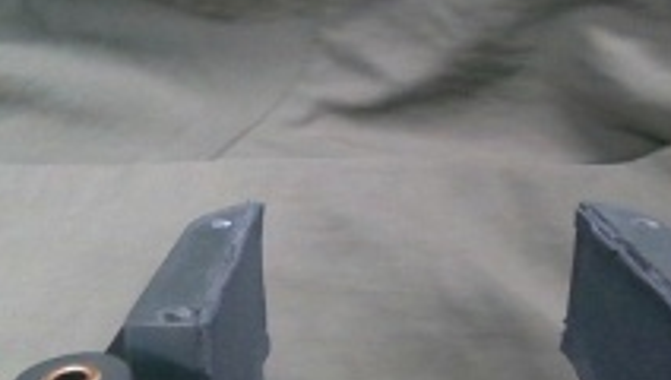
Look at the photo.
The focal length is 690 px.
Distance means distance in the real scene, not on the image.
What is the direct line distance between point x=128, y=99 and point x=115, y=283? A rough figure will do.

61 mm.

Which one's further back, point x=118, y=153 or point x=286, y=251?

Point x=118, y=153.

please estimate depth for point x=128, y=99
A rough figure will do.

215 mm.

